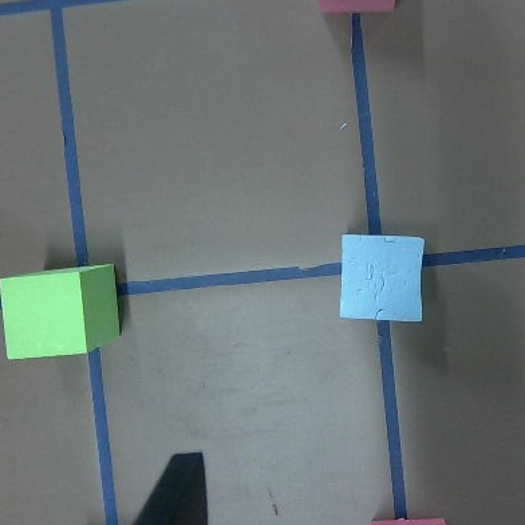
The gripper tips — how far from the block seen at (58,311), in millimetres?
361mm
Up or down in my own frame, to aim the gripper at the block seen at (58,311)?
down
